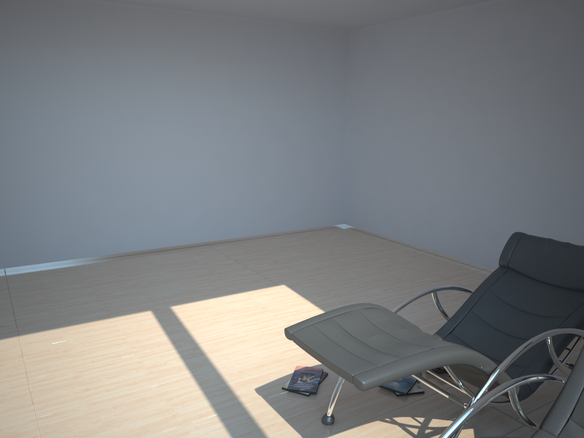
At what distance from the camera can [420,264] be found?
6010 millimetres

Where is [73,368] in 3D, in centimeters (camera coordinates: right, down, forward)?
(-151, 103, 349)

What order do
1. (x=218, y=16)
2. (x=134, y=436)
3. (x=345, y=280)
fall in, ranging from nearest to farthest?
(x=134, y=436), (x=345, y=280), (x=218, y=16)

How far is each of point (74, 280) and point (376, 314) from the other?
3780 mm

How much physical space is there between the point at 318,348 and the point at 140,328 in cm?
230

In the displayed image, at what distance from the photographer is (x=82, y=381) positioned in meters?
3.32

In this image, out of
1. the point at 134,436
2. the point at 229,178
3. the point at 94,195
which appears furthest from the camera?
the point at 229,178

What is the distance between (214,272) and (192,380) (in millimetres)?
2335

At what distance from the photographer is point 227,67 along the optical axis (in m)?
6.51

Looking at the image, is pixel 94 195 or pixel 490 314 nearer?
pixel 490 314

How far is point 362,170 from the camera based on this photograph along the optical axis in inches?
294

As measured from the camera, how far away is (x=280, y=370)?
3.49 metres

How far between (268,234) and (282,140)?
1.36 m

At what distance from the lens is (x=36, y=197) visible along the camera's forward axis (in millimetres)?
5601

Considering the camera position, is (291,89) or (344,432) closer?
(344,432)

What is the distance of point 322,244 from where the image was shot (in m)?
6.88

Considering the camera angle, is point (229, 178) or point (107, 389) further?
point (229, 178)

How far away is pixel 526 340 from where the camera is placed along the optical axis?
2.89 metres

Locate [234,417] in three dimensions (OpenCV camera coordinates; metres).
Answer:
(-0.33, 1.16, 2.95)

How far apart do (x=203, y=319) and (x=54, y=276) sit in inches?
83.5

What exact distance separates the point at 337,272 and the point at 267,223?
6.13 ft

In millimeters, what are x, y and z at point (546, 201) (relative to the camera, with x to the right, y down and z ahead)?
(2559, -175, 5094)

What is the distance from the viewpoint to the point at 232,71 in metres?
6.56
